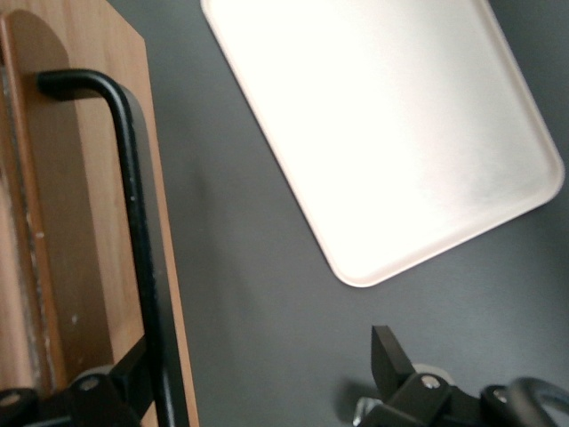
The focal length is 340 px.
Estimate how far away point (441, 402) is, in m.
0.09
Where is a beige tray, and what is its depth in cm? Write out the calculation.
Position in the image: (381, 132)
Opposite edges: (272, 150), (504, 39)
Apparent size = √((504 - 272)² + (150 - 39)²) = 257 px
Actual size ≈ 27.4 cm
Depth = focal length · actual size / apparent size = 340 · 27.4 / 257 = 36.2 cm
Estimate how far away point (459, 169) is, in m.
0.37
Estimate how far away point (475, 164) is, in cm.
37.2
